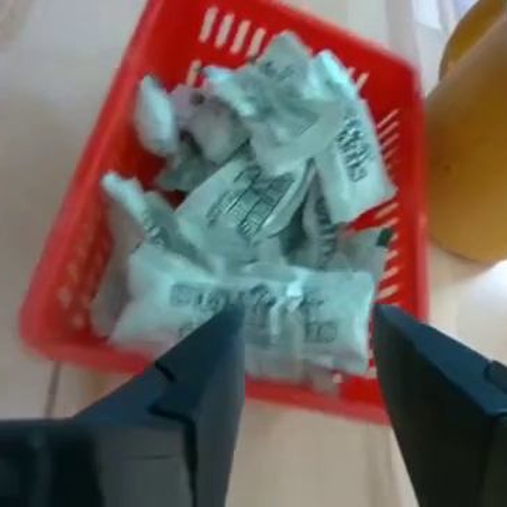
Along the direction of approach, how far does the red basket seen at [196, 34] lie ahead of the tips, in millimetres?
Roughly 98 millimetres.
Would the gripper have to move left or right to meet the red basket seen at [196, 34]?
Left.
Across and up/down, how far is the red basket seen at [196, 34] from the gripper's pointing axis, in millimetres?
Left: 41 millimetres, then up: 72 millimetres.
